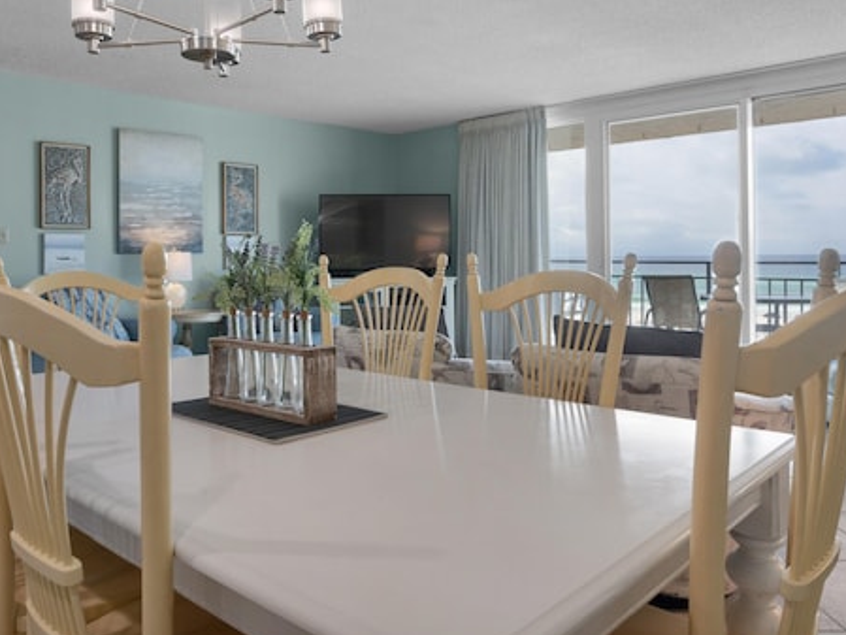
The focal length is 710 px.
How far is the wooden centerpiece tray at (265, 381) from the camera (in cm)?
142.5
